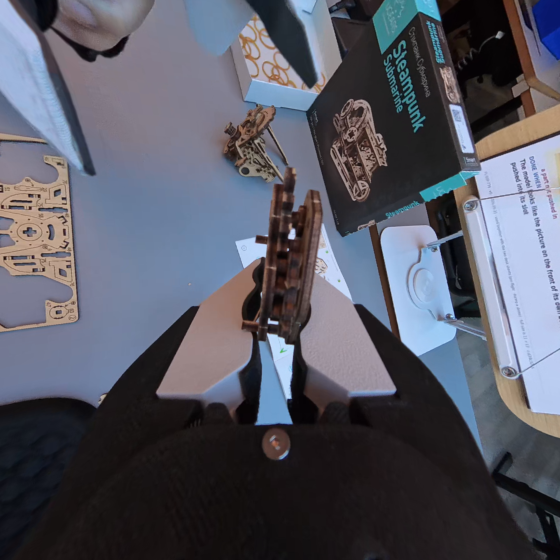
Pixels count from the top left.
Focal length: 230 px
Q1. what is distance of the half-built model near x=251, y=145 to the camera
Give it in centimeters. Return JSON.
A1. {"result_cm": 26.4}

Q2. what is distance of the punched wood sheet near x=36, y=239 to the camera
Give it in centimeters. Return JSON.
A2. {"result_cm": 20.0}

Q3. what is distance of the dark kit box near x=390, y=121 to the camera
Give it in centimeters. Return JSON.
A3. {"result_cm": 25.1}

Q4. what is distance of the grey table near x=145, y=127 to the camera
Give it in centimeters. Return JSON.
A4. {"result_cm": 25.3}

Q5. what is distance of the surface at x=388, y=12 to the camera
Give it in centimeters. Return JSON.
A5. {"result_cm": 22.9}

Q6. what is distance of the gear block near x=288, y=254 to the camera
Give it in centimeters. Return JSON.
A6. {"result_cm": 6.8}

